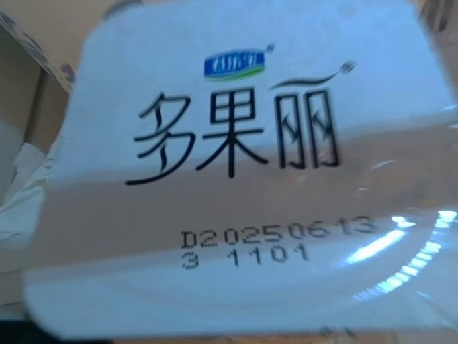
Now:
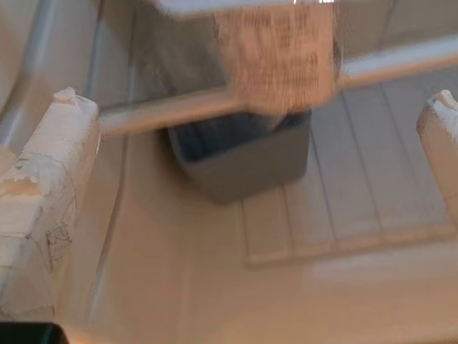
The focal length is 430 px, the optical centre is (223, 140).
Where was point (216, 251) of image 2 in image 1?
out of view
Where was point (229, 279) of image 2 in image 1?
out of view
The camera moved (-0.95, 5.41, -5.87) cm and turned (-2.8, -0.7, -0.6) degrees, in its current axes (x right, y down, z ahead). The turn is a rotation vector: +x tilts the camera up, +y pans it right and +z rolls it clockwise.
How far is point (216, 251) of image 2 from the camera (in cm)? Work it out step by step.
In image 1: out of view, so can't triangulate
Depth by eye ≈ 30.3 cm
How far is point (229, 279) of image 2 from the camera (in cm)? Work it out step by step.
In image 1: out of view, so can't triangulate
Depth by eye ≈ 29.1 cm
